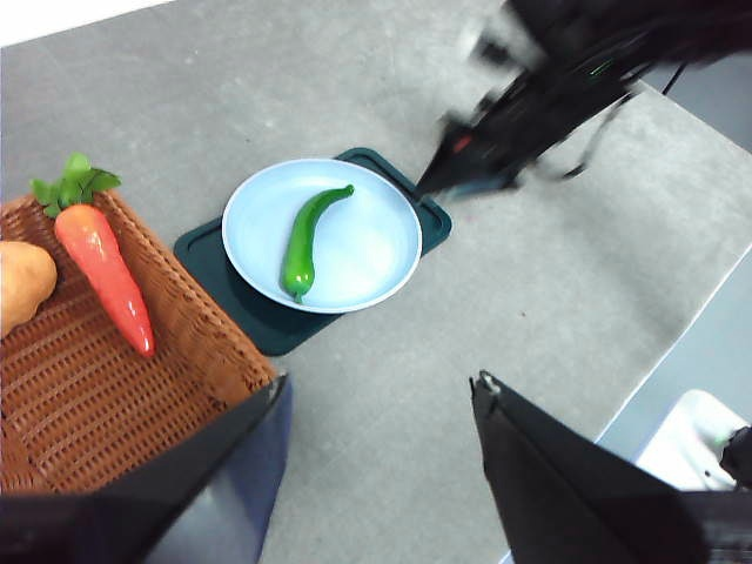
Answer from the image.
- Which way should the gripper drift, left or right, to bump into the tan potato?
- Left
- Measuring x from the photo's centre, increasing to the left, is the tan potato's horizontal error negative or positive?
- Positive
